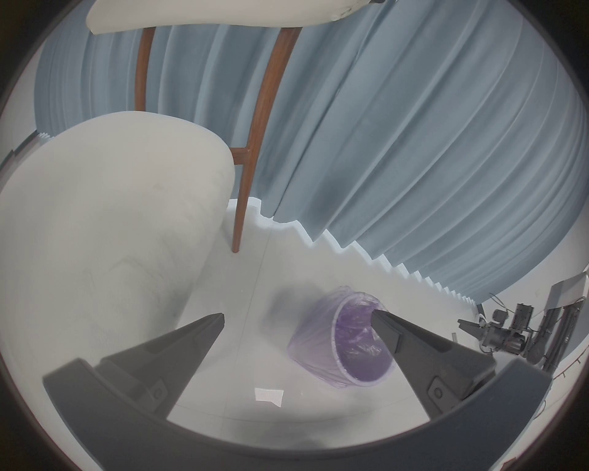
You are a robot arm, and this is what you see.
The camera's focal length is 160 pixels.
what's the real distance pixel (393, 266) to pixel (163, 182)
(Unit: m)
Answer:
around 1.090 meters
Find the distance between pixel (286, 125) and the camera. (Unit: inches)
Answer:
around 18.9 inches
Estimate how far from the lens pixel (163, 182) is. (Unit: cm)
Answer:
around 10.9 centimeters
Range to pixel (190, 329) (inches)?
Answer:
around 2.5 inches
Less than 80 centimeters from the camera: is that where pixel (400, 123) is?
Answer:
yes
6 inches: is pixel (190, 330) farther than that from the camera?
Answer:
no
